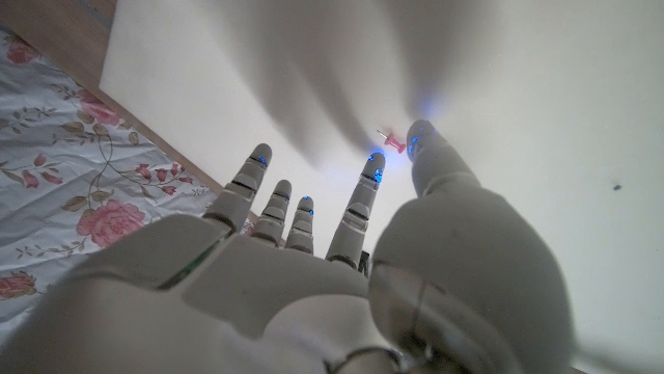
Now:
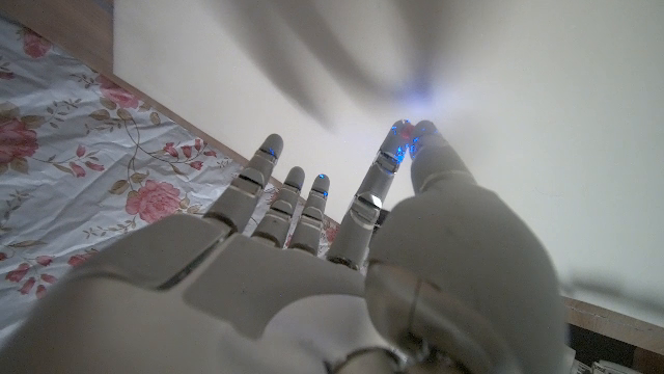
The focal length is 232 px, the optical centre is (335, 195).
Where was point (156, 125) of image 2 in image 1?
[133, 144]
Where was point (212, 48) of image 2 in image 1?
[203, 67]
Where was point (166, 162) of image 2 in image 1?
[136, 183]
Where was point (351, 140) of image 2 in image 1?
[331, 171]
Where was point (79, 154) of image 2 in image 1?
[37, 163]
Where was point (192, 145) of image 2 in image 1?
[168, 170]
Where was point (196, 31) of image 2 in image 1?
[190, 50]
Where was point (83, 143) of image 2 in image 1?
[45, 153]
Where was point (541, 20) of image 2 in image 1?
[499, 63]
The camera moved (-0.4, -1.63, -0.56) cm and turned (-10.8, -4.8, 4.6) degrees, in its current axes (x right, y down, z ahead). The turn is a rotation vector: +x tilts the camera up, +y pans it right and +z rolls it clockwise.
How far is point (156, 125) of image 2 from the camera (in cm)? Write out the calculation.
Same point in image 1: (133, 144)
Lens distortion: small
With the camera's turn undone = (133, 144) rotated by (10.8, 4.8, -4.6) degrees = (151, 117)
Parallax in y = 117 − 125 = -8 px, too small to triangulate
Estimated depth ≈ 46.9 cm
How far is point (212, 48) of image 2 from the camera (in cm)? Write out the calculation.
Same point in image 1: (203, 67)
Lens distortion: small, but non-square pixels can throw off triangulation
Estimated depth ≈ 19.3 cm
